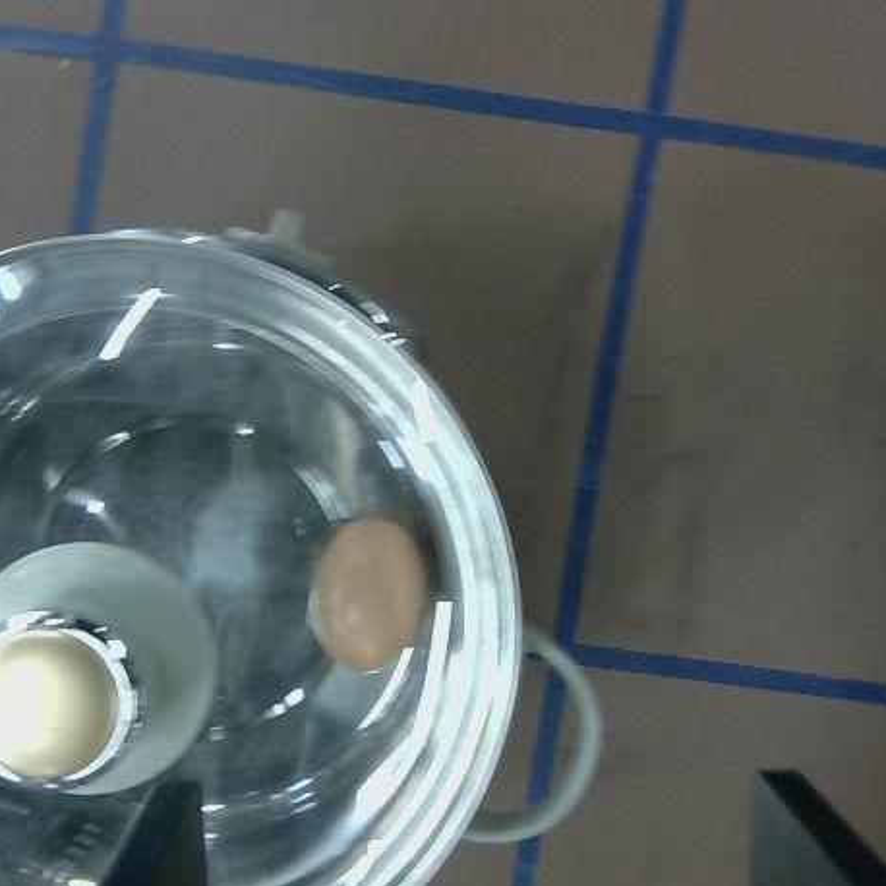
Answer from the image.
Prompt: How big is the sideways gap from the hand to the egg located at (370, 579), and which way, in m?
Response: For the egg located at (370, 579): 0.023 meters left.

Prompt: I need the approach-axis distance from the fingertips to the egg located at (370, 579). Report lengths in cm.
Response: Looks like 14.0 centimeters.

